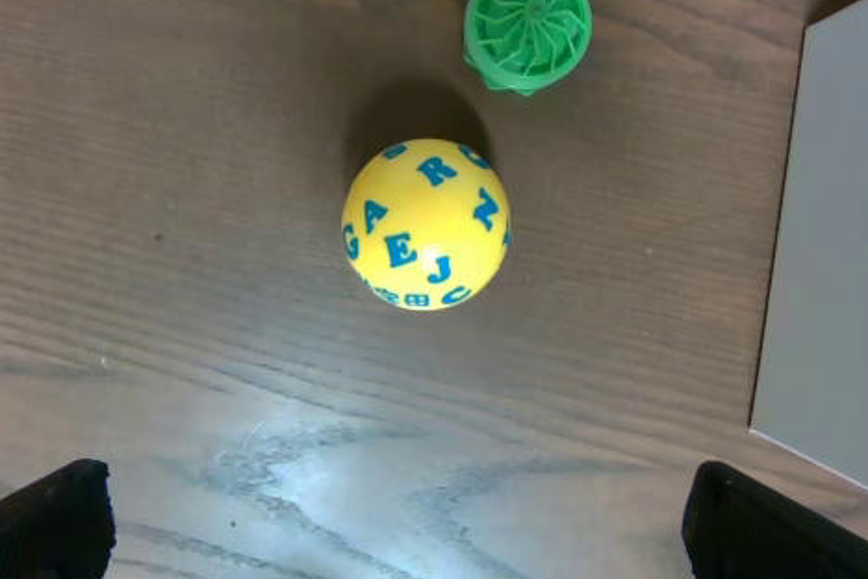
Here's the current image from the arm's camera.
<question>Compute the lateral displacement of the ball at (425, 223) from the center of the fingertips.</question>
<answer>1.3 cm to the right</answer>
<question>Compute the lateral displacement of the green round toy at (527, 17) from the center of the fingertips.</question>
<answer>5.6 cm to the right</answer>
<question>How far must I push the gripper forward so the fingertips line up with the ball at (425, 223)?</question>
<answer>12.5 cm</answer>
